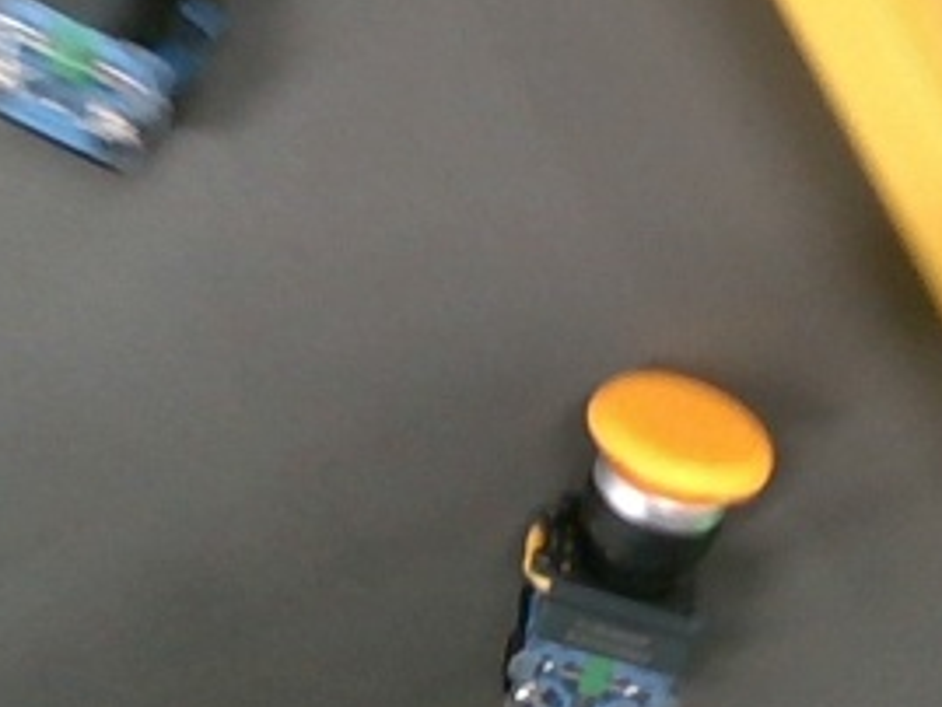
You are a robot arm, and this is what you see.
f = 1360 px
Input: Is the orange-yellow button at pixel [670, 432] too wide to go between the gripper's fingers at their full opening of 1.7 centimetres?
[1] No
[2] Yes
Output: [2]
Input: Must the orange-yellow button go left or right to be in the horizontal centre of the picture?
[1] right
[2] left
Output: [2]
